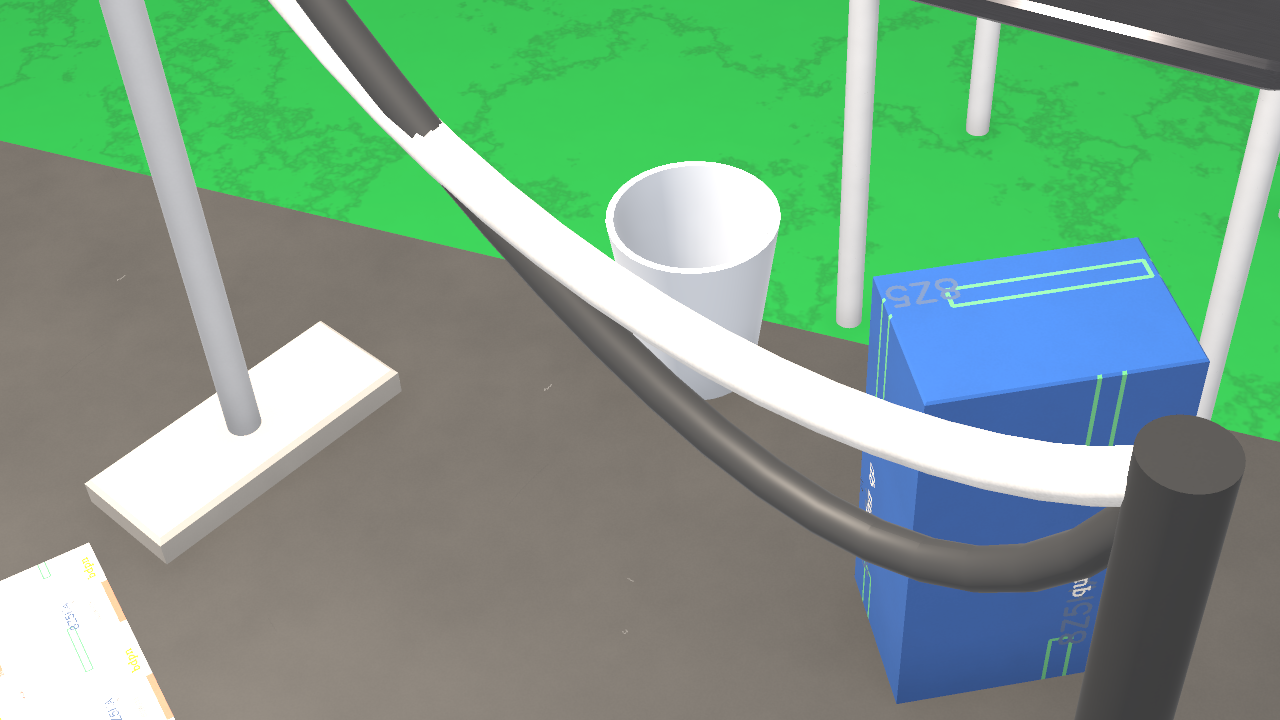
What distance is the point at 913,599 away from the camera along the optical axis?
1.963 ft

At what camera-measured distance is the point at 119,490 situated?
0.712m

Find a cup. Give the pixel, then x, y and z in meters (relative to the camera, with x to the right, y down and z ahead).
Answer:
(699, 235), at (0.025, -0.053, 0.758)

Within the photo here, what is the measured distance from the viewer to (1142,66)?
7.417 feet

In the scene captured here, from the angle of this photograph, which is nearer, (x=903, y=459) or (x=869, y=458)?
(x=903, y=459)

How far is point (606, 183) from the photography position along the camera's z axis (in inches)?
84.29

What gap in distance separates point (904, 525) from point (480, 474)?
8.29 inches

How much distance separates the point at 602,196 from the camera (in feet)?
6.967

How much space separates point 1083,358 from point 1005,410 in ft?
0.095

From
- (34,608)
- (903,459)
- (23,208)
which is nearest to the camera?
(903,459)

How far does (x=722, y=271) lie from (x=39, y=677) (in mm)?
299

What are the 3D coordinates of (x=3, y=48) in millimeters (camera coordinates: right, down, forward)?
(-858, -420, 2408)

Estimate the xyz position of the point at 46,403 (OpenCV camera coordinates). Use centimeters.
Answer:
(-25.6, 1.9, 77.1)

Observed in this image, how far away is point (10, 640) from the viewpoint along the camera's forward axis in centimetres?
67.9

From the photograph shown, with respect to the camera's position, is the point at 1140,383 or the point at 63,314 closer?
the point at 1140,383

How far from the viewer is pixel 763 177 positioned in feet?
7.006

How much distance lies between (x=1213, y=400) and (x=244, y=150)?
1.192 meters

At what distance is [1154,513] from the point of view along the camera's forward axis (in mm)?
364
